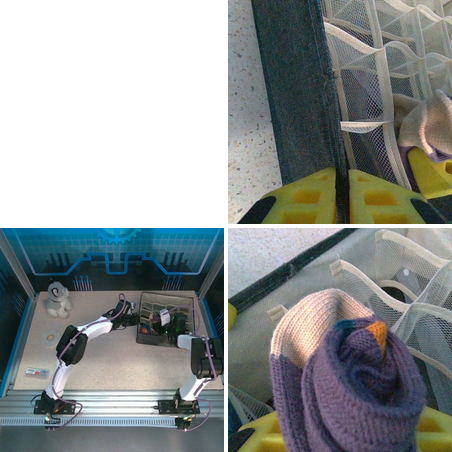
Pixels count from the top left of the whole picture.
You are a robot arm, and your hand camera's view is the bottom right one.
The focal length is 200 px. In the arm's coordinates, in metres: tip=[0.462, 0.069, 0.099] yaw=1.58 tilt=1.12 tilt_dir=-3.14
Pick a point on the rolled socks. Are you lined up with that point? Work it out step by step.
Rolled socks: at (351, 387)
Going straight down, the gripper lands at: (355, 406)
Gap right in the picture ≈ -0.001 m
Gap up in the picture ≈ -0.008 m (measured parallel to the ground, though from here the point appears above the landing spot)
Picture right, in the arm's axes = (cos(yaw), sin(yaw)) = (cos(1.58), sin(1.58)) = (-0.009, 1.000)
Picture up, in the arm's axes = (-sin(yaw), cos(yaw)) = (-1.000, -0.009)
Move = gap right * picture right + gap up * picture up = -0.001 * (-0.009, 1.000) + (-0.008) * (-1.000, -0.009) = (0.008, -0.001) m
Target = tip + move = (0.462, 0.069) + (0.008, -0.001) = (0.470, 0.068) m
Length of the move = sqrt(0.008^2 + (-0.001)^2) = 0.008 m
Lined up (within 0.02 m)? 0.008 < 0.02, so yes
